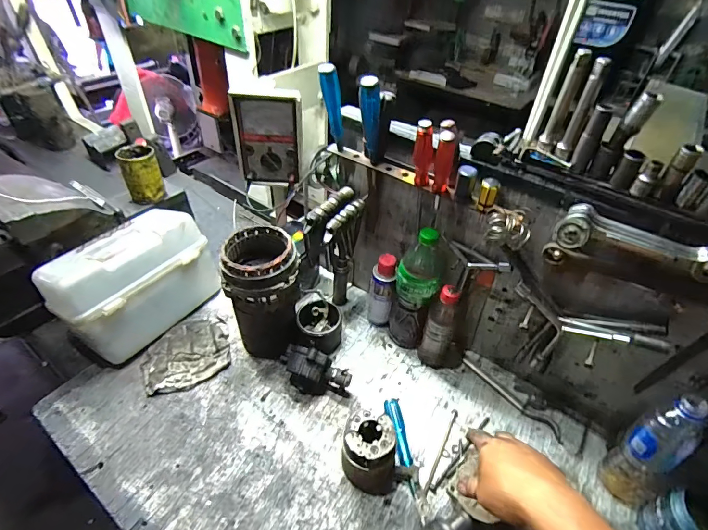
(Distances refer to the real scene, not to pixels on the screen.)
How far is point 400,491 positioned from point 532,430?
259 mm

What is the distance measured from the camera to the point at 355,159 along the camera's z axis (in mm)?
638

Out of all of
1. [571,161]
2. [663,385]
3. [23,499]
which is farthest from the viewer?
[23,499]

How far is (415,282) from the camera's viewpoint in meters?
0.65

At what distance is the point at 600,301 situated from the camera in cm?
54.1

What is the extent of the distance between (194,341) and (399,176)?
1.657ft

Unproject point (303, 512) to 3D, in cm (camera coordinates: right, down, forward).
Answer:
(-7.4, 36.2, 56.4)

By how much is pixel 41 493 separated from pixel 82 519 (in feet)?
0.55

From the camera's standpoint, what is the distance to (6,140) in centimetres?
132.5

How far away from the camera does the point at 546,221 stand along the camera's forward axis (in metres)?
0.53

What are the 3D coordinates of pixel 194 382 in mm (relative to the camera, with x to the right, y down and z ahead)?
(-292, 214, 702)

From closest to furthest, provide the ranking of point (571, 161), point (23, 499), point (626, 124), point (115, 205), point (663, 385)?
point (626, 124) → point (571, 161) → point (663, 385) → point (115, 205) → point (23, 499)

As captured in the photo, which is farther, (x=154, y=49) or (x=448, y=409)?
(x=154, y=49)

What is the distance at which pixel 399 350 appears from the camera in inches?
30.41

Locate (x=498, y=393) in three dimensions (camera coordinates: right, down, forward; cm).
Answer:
(26.8, 23.8, 71.5)

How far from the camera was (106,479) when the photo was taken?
0.58 meters

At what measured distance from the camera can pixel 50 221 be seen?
0.71m

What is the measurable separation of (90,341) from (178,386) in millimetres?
165

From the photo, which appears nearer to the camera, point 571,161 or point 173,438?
point 571,161

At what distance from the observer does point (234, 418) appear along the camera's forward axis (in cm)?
66.1

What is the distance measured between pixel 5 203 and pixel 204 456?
55.2 cm

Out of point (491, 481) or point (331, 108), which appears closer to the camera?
point (491, 481)

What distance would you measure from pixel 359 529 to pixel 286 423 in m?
0.20
